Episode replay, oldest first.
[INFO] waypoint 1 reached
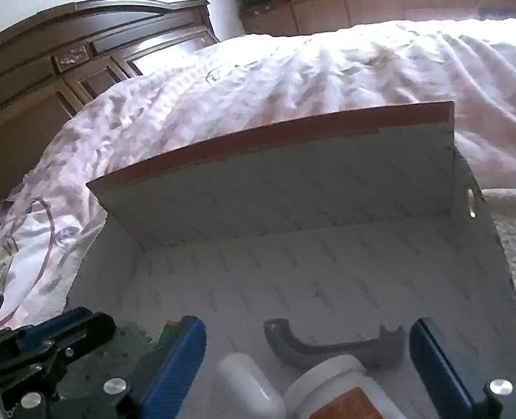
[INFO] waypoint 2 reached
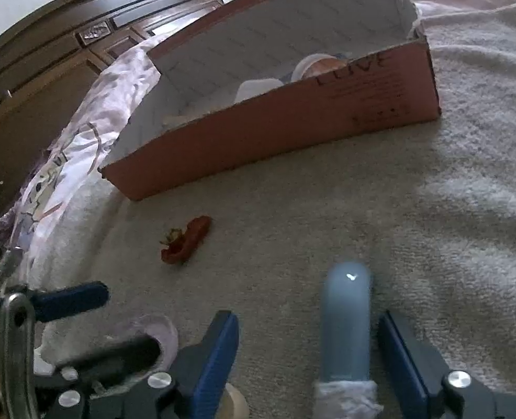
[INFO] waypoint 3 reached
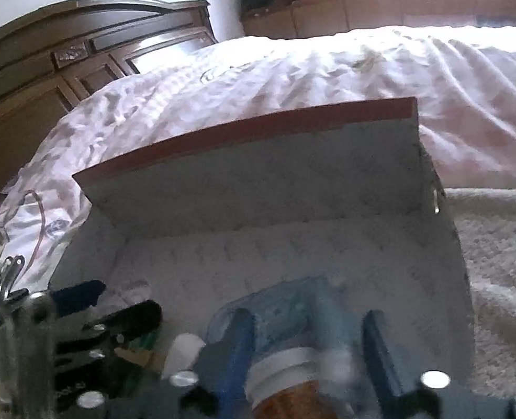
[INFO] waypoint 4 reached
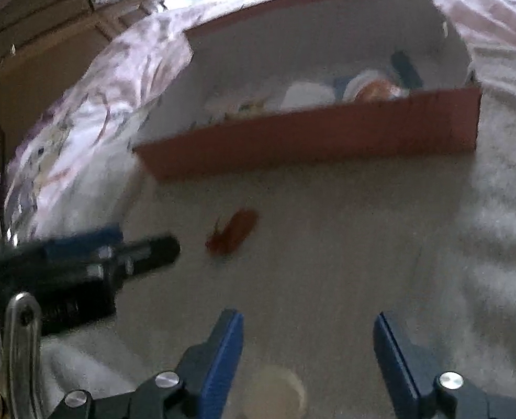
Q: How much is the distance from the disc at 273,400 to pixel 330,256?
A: approx 8.4 centimeters
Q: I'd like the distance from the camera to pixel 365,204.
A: It's roughly 18.7 centimeters from the lens.
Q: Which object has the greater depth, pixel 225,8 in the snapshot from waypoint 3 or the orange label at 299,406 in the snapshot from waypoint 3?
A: Pixel 225,8 in the snapshot from waypoint 3 lies farther out.
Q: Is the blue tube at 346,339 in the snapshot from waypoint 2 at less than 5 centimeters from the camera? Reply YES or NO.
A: NO
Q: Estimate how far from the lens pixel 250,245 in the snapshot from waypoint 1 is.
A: Pixel 250,245 in the snapshot from waypoint 1 sits about 24.4 centimeters away.
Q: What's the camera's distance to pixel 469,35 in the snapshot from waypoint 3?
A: 75.0 centimeters, roughly.
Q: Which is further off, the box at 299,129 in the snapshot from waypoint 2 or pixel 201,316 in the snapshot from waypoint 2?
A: The box at 299,129 in the snapshot from waypoint 2.
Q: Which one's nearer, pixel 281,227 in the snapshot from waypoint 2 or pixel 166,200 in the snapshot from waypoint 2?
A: Closer: pixel 281,227 in the snapshot from waypoint 2
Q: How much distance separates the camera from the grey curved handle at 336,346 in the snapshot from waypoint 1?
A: 15.9 centimeters.
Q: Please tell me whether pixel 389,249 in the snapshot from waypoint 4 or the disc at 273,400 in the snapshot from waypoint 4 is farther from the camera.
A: Pixel 389,249 in the snapshot from waypoint 4, I'd say.
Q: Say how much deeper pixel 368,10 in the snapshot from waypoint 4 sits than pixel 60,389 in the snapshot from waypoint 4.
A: 9.0 centimeters more distance.
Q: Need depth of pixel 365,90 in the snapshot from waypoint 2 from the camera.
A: Close to 16.1 centimeters.
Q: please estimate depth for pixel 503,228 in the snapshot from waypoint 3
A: 16.1 centimeters or so.
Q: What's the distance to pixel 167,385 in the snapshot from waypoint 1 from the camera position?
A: Roughly 7.7 centimeters.
